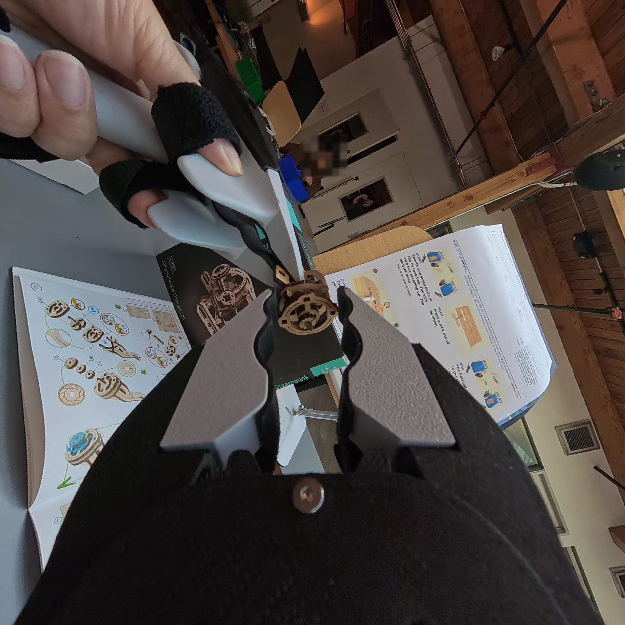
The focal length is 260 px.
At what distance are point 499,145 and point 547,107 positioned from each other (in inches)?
26.14

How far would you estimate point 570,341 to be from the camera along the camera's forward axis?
11.469 ft

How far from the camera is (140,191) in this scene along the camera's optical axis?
13.0cm

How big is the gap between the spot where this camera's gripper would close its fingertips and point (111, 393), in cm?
16.9

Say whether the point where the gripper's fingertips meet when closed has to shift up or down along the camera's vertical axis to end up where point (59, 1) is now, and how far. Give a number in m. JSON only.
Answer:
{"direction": "up", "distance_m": 0.095}

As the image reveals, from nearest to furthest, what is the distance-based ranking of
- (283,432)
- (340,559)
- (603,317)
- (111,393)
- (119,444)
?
1. (340,559)
2. (119,444)
3. (111,393)
4. (283,432)
5. (603,317)

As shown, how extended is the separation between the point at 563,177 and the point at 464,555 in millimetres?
3566

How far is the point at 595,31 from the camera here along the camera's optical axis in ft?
7.02

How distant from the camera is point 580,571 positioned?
3.75 metres

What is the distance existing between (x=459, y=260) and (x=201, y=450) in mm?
442

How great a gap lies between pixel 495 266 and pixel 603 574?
20.350 ft

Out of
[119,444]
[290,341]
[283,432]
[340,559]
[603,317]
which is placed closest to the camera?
[340,559]

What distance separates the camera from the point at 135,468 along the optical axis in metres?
0.06

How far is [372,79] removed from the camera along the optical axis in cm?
423.1

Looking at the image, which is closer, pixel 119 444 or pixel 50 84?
pixel 119 444

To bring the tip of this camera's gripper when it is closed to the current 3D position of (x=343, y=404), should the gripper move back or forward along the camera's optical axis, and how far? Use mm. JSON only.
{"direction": "back", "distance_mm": 79}

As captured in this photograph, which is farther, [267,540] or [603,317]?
[603,317]

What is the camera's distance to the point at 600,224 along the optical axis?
272.6 cm

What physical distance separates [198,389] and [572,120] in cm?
363.4

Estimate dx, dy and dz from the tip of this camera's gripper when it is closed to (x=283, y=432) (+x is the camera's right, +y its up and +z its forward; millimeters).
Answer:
(-47, -215, 287)

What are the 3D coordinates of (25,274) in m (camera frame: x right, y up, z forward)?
(-0.202, 0.026, 0.184)

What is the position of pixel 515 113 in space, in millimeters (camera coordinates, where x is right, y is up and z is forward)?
(2487, 2443, 3213)

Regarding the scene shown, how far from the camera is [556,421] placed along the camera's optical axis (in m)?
3.64

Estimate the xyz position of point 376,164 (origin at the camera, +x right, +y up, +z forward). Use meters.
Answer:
(1.050, 2.446, 4.326)

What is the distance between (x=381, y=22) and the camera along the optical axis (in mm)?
4608

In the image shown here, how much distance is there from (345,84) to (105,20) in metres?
5.60

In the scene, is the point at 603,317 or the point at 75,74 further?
the point at 603,317
